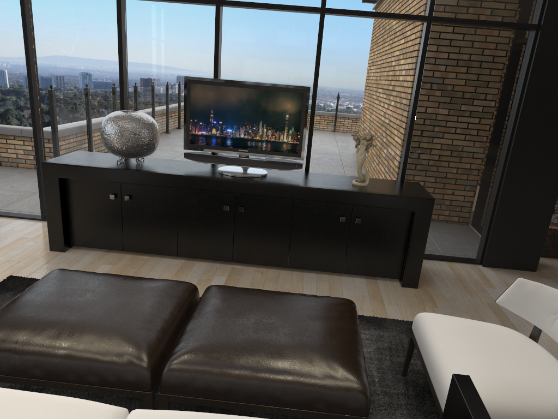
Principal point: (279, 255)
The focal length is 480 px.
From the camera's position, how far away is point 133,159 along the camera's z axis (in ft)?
13.5

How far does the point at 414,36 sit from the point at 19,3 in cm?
334

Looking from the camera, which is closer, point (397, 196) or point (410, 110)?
point (397, 196)

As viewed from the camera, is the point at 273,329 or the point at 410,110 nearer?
the point at 273,329

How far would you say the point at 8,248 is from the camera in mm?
3979

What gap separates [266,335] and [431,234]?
2927 millimetres

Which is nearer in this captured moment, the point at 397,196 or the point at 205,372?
the point at 205,372

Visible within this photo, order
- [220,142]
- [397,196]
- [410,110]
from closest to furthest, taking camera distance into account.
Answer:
[397,196] → [220,142] → [410,110]

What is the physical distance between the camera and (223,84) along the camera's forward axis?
372 cm

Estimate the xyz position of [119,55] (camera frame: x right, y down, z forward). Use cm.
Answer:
(-137, -171, 412)

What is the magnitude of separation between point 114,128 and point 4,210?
1.86 m

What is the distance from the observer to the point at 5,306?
215 centimetres

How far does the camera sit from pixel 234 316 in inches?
85.9

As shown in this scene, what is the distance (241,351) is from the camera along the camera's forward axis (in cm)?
193

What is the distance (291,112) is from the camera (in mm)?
3757

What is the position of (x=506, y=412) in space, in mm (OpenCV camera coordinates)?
(854, 589, 1805)

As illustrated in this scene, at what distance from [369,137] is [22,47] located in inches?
123

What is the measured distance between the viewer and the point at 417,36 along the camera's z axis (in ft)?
12.9

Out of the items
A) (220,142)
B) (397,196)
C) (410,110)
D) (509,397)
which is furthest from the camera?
(410,110)

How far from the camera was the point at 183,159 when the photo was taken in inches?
175

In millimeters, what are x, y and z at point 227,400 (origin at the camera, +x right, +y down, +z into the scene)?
(-200, 564, 1872)

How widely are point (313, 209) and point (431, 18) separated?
5.91 ft

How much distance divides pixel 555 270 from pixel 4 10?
546cm
